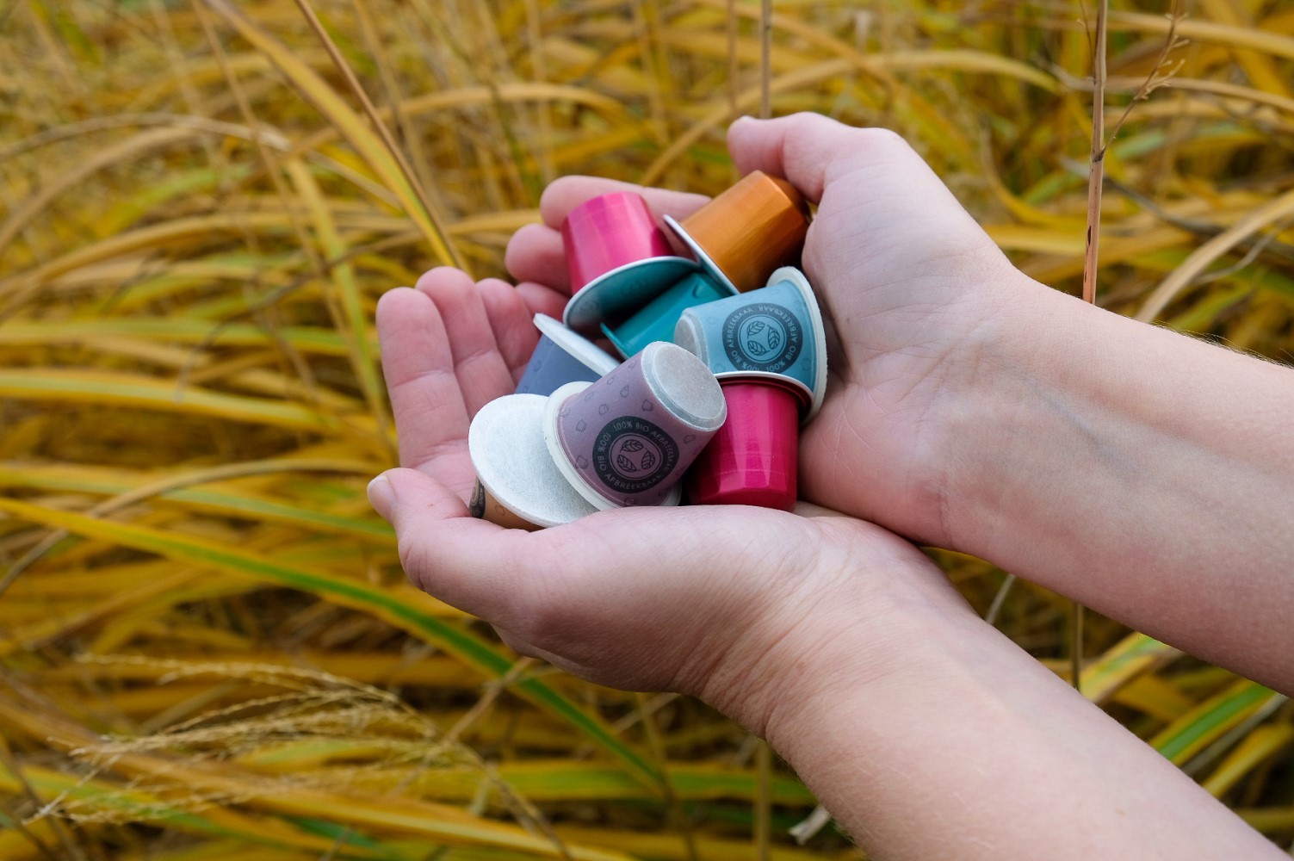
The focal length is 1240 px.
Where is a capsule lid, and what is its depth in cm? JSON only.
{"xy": [568, 465], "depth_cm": 26.1}
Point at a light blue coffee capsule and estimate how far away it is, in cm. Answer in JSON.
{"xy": [764, 336], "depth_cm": 27.4}
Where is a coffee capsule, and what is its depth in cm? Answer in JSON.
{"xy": [634, 427], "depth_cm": 25.0}
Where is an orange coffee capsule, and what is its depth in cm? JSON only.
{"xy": [746, 231], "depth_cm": 29.9}
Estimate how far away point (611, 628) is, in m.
0.235
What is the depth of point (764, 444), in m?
0.268
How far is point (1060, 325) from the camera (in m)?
0.261
